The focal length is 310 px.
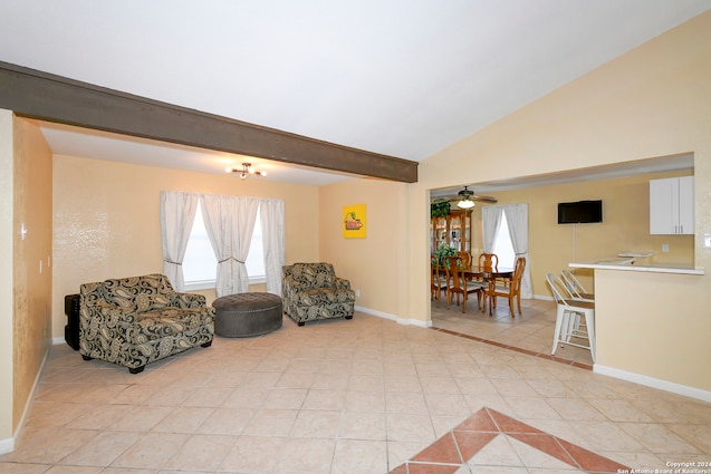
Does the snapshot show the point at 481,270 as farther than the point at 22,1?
Yes

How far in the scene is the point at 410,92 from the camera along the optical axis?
9.74 ft

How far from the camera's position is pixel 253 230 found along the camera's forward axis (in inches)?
225

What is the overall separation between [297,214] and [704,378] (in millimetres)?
5798

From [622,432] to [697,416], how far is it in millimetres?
728

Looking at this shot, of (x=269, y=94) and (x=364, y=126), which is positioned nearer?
(x=269, y=94)

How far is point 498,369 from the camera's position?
3.14 m

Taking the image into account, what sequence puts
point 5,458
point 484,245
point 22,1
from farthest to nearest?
point 484,245, point 5,458, point 22,1

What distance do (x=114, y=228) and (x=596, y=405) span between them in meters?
5.91

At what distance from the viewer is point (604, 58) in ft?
9.58

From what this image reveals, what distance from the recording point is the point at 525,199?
6.78 m

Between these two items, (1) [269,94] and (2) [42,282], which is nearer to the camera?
(1) [269,94]

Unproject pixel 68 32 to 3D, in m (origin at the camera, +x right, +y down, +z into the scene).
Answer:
(-1.70, -1.21, 1.81)

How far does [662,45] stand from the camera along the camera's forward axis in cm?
270

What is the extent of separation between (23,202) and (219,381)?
7.06 feet

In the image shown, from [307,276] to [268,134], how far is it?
2866 mm

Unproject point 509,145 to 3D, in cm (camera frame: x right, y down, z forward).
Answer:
(183, -109, 364)

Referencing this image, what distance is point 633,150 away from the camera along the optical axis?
2793 mm

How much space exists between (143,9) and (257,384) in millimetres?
2941

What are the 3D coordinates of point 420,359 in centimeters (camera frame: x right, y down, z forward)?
(72, 137, 342)

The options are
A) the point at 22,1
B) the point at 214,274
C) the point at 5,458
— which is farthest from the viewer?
the point at 214,274

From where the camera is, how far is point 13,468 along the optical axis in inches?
72.3

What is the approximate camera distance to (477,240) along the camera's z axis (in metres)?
7.77
